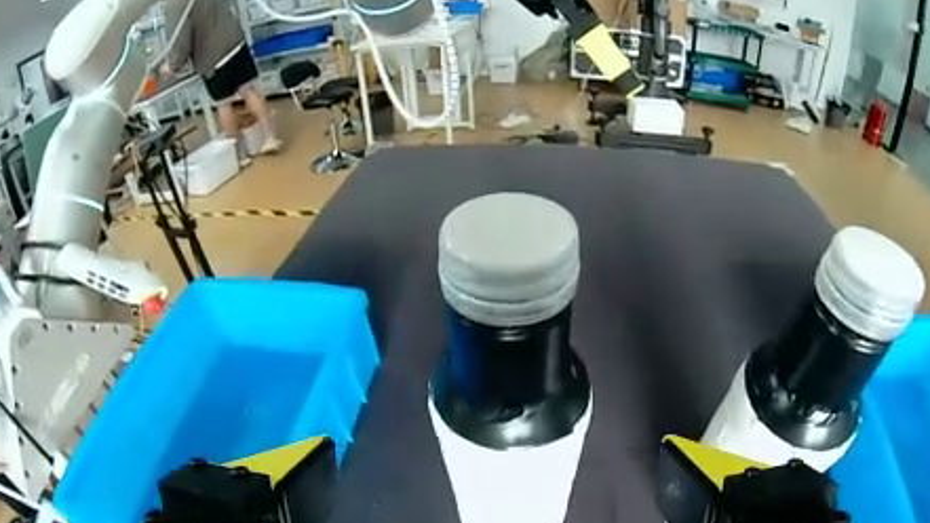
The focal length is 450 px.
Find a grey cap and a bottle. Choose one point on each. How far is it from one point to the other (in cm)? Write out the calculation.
Grey cap: pixel (507, 243), depth ≈ 11.4 cm
Bottle: pixel (511, 397), depth ≈ 13.7 cm
Gap across the image ≈ 4.6 cm
Depth gap = 13.7 − 11.4 = 2.3 cm
Distance = √(gap across the image² + depth gap²) = √(4.6² + 2.3²) = 5.1 cm
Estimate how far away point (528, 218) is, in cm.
12.1
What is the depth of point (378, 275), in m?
0.413
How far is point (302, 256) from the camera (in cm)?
43.8
